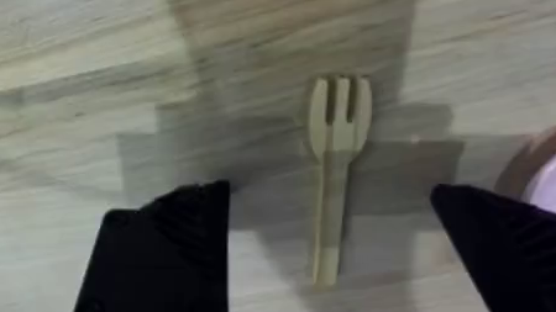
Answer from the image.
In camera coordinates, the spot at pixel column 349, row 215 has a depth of 22.1 centimeters.
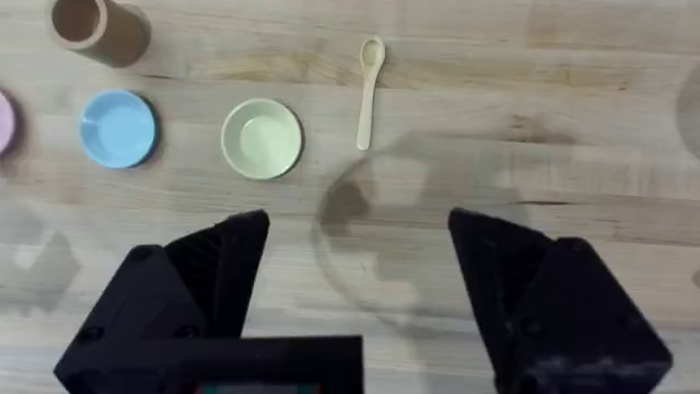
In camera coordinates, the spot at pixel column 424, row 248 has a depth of 39.8 centimeters.
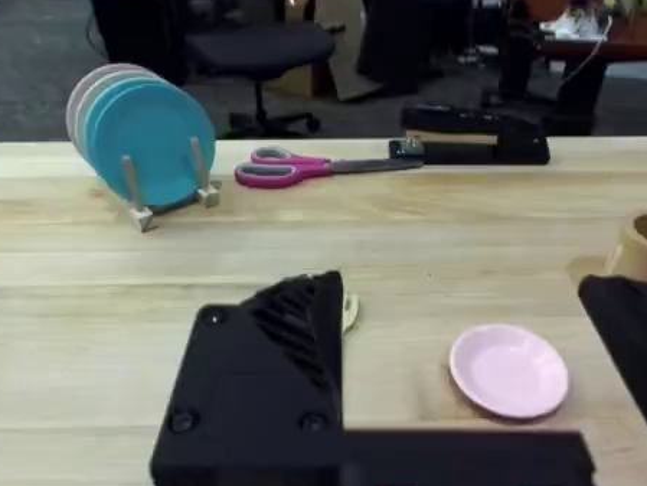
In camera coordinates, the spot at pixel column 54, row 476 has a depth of 31.4 centimeters.
